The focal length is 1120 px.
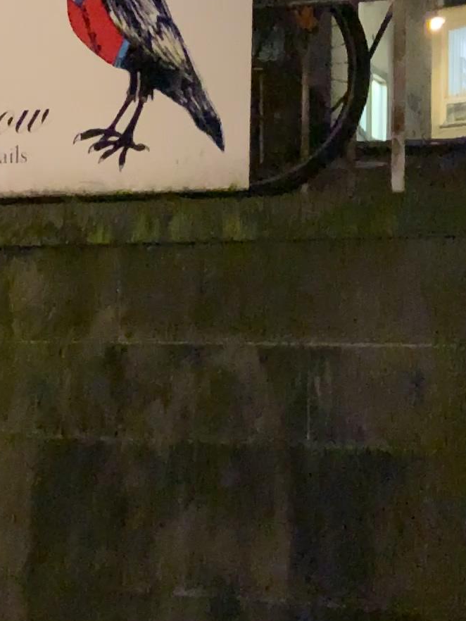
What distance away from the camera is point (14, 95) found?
109 inches

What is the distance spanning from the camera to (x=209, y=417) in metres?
2.61

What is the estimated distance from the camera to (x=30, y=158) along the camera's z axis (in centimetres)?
276

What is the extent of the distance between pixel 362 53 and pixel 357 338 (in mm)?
773

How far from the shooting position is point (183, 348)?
2.62 metres

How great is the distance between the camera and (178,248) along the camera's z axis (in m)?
2.63

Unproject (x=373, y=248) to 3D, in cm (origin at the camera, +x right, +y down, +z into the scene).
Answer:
(31, -14, 251)

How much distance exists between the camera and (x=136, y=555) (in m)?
2.66

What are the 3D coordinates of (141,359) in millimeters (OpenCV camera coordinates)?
(-217, 116, 2645)

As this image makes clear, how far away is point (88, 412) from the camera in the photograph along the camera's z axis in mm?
2679

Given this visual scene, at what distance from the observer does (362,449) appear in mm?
2525

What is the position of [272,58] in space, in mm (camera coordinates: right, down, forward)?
(99, -625, 2804)

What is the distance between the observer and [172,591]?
2635mm
